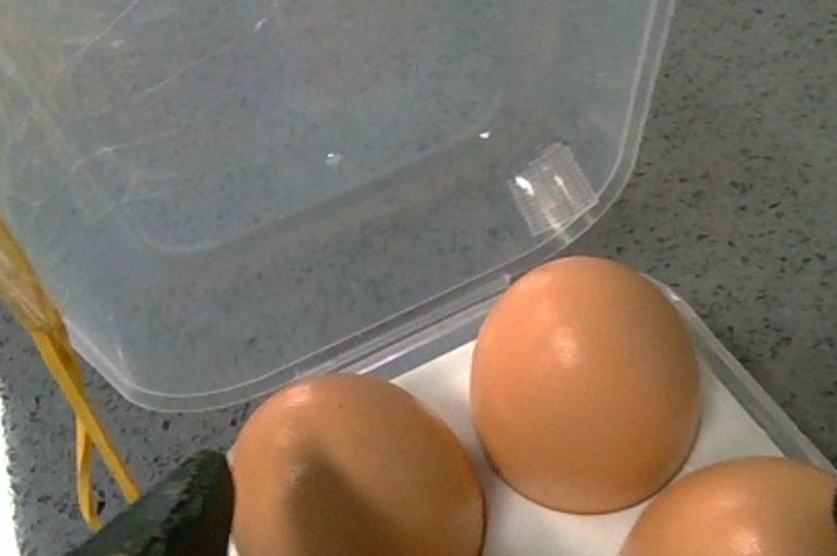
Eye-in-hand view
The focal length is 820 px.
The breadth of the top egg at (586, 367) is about four centimetres.
